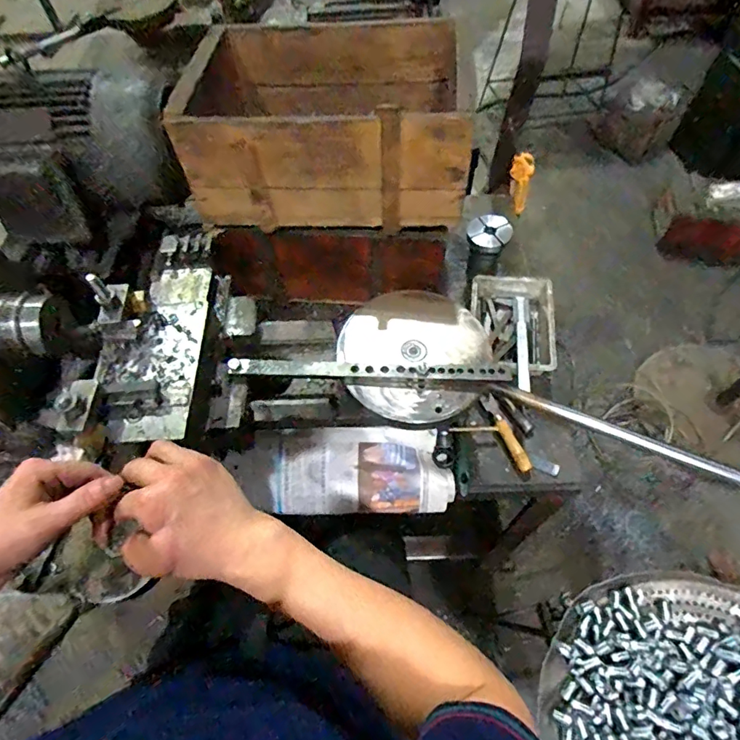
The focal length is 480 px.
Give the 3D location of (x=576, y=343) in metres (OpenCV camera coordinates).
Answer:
(0.751, -0.095, 1.732)

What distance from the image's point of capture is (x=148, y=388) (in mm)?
507

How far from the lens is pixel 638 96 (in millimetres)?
2166

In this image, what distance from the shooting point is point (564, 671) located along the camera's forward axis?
573 millimetres

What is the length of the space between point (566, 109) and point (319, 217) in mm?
2034

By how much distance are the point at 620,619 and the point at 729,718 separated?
0.139 m

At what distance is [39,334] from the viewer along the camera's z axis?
0.528 meters

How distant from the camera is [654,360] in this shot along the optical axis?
5.074ft

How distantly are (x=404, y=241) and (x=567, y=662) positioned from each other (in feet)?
1.915

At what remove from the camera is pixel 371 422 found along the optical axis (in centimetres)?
65.6

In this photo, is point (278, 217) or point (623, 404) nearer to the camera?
point (278, 217)

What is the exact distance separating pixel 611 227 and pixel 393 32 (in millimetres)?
1534

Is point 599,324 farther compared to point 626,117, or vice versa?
point 626,117

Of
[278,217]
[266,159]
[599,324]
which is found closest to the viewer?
[266,159]

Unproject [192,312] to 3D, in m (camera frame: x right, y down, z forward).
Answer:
(-0.211, -0.068, 0.566)

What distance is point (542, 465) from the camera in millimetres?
651

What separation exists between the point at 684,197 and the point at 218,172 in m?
1.988

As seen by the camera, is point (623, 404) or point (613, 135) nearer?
point (623, 404)

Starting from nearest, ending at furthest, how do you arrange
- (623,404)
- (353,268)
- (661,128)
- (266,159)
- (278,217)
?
(266,159) < (278,217) < (353,268) < (623,404) < (661,128)

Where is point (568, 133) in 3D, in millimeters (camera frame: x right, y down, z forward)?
(885, -1052, 2121)

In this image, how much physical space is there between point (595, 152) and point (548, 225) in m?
0.488

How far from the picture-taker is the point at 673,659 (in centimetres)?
57.3

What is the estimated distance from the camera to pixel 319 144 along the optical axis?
1.856 feet
